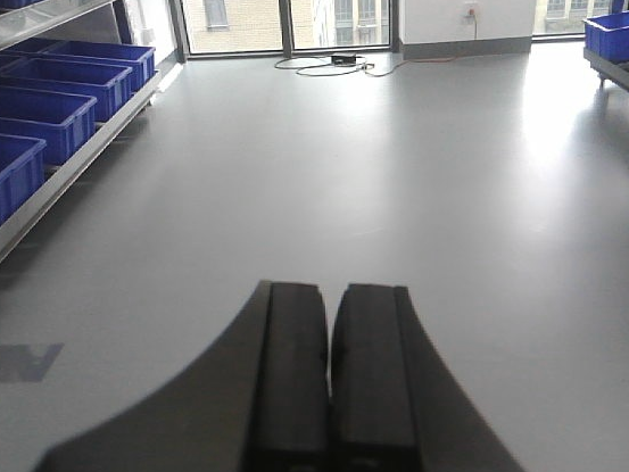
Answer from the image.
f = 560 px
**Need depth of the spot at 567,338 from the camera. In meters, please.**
1.421m

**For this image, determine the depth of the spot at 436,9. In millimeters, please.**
3781mm

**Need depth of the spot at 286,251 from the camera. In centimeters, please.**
185.2cm

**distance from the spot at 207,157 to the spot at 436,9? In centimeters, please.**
213.7cm

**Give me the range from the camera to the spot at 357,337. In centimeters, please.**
11.0cm

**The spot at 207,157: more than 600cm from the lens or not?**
nope

